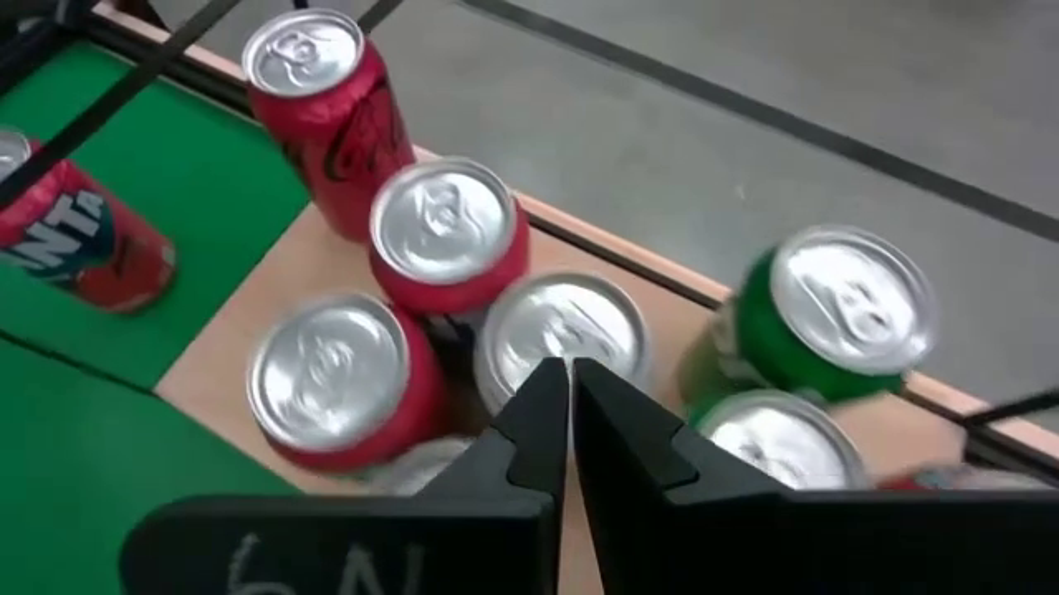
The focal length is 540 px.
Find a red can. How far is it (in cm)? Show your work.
Location: (343, 380)
Opposite edges: (259, 423), (428, 348)
Size in pixels = sqrt((428 - 259)^2 + (423 - 348)^2) = 185 px
Physical size ≈ 5.8 cm
Distance from the camera = focal length * physical size / size in pixels = 540 * 5.8 / 185 = 16.9 cm
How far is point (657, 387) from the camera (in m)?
0.292
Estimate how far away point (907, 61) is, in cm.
156.3
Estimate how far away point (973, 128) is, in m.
1.456
